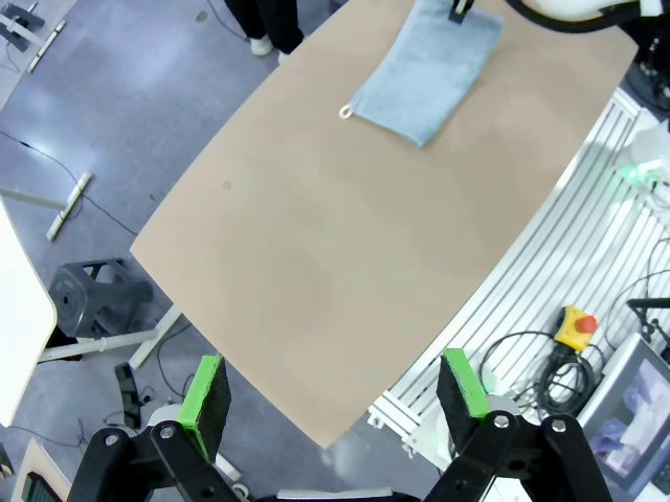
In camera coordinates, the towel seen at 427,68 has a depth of 68.0 cm.
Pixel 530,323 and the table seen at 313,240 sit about 50.9 cm from each other.
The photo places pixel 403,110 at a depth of 69.4 cm.
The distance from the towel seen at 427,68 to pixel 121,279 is 172.6 cm.
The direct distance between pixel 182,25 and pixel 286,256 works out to 197.8 cm.
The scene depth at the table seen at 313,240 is 70.7 cm.
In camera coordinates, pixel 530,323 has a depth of 76.1 cm.
